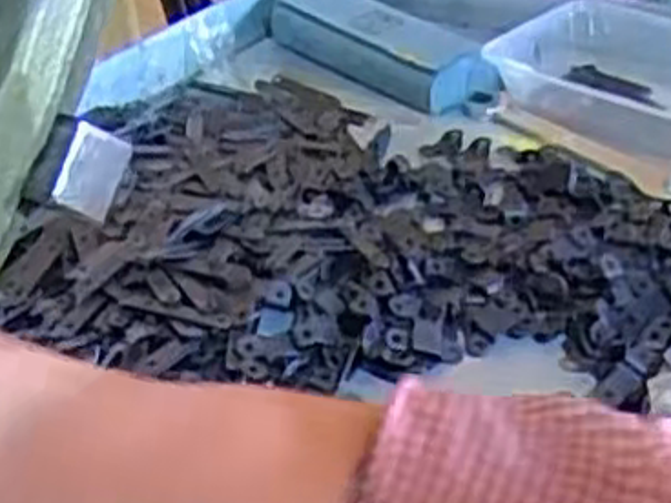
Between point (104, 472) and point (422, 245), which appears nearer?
point (104, 472)

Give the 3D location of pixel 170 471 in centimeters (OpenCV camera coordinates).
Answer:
(-4.5, 6.0, 33.2)

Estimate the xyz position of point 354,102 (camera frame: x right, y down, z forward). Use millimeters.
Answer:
(12, -90, 727)

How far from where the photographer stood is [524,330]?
1.723ft

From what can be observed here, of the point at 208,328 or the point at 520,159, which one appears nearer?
the point at 208,328

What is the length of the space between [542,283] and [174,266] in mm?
165

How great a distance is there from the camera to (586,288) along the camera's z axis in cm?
53.6

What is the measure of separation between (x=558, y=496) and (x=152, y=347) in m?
0.212

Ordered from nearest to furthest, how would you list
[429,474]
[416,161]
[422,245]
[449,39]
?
[429,474], [422,245], [416,161], [449,39]

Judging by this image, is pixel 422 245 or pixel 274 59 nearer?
pixel 422 245

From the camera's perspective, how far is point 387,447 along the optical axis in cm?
32.6

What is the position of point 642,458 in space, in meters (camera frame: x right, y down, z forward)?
(0.084, 0.056, 0.333)

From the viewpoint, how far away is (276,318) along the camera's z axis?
509 mm

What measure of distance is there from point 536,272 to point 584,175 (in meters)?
0.103

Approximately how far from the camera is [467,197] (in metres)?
0.617

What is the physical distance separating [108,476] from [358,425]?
0.071m

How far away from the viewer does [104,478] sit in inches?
13.01

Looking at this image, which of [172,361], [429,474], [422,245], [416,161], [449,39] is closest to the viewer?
[429,474]

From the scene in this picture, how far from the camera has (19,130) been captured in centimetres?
26.0

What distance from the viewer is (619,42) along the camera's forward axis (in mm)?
747

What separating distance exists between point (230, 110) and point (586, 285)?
264mm

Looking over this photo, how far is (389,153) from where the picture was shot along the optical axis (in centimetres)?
65.7

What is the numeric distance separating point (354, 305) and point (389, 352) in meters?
0.026
